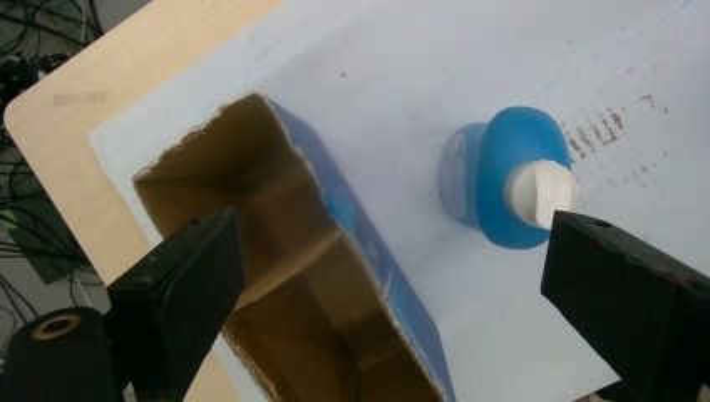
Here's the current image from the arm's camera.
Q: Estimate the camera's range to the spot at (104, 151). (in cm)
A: Somewhere near 38.3 cm.
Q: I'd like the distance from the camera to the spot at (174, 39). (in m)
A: Looks like 0.369 m.
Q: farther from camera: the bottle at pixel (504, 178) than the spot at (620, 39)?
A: nope
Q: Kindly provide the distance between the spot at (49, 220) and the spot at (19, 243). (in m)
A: About 0.124 m.
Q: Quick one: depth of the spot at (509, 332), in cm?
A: 37.6 cm or so.
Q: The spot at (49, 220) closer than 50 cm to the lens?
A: nope
